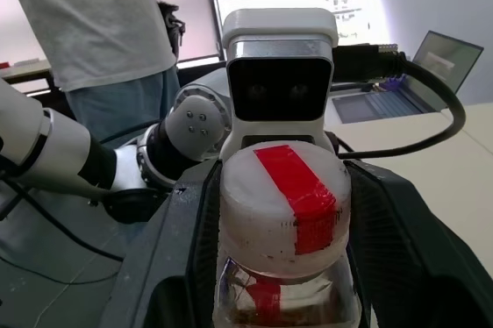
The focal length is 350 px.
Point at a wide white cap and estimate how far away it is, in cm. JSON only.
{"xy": [259, 220], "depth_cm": 8.4}
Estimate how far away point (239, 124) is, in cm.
15.4
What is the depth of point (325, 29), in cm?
12.6
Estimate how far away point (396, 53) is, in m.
0.148
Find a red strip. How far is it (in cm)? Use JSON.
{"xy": [311, 201], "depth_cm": 8.5}
